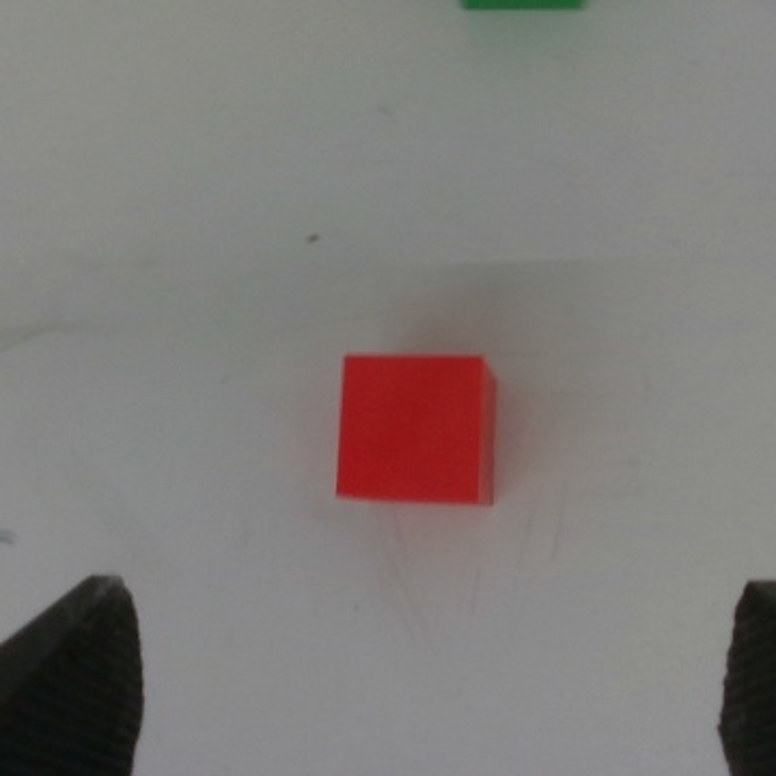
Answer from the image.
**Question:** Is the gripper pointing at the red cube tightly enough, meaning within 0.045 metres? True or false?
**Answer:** false

